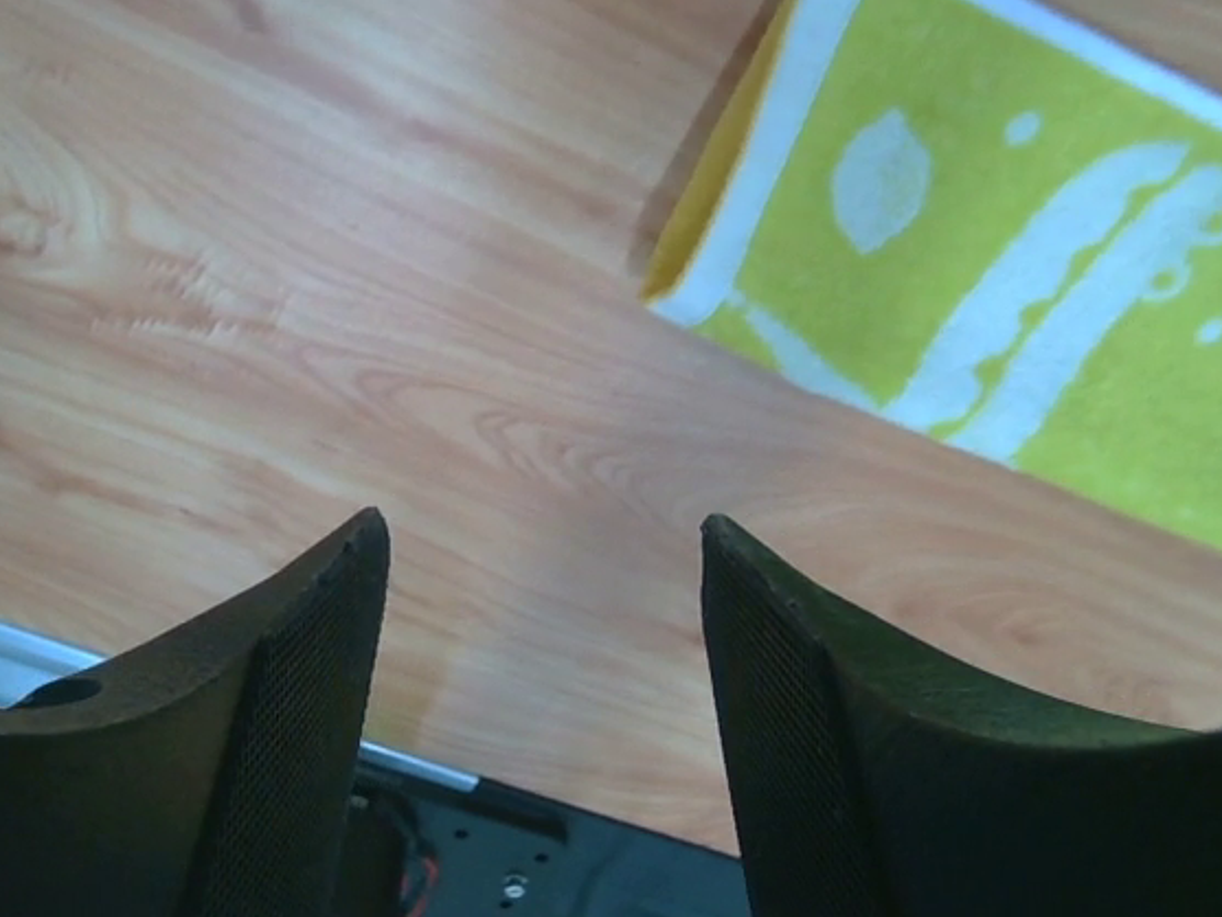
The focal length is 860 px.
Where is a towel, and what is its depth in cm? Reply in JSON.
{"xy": [957, 213], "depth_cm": 25.5}
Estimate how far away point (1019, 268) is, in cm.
26.2
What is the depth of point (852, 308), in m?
0.27
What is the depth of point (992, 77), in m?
0.23
